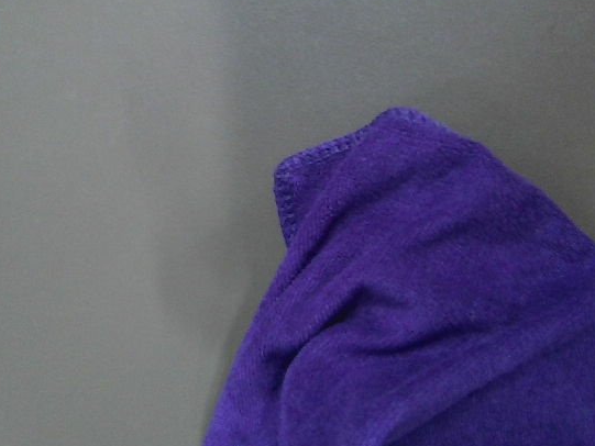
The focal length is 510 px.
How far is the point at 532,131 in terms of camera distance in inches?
6.76

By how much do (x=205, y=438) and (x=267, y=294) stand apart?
6.5cm

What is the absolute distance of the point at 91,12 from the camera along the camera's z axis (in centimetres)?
19.3

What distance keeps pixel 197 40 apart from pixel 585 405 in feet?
0.59

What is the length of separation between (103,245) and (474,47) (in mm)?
156

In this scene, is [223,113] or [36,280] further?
[36,280]

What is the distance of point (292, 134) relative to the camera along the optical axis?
0.608 ft

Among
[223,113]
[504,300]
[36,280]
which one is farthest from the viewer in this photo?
[36,280]

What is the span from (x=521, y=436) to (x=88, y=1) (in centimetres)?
21.7

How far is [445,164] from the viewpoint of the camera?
0.17 metres

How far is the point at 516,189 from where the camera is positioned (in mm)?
169

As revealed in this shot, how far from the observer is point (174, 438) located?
20.7 cm

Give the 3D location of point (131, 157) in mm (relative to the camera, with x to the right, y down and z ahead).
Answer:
(-65, -26, 197)

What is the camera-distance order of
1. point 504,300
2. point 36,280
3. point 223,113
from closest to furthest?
point 504,300 → point 223,113 → point 36,280

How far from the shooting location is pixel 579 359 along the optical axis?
16.6 cm

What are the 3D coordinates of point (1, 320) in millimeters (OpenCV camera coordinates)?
(-129, 42, 215)

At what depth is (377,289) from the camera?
17.0cm

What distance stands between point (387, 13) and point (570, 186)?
84 millimetres

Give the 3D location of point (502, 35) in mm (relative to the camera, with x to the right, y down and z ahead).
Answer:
(67, -61, 170)

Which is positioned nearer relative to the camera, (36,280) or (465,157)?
(465,157)

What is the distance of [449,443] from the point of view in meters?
0.16

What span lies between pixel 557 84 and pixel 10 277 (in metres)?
0.22

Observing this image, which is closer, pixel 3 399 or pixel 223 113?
pixel 223 113
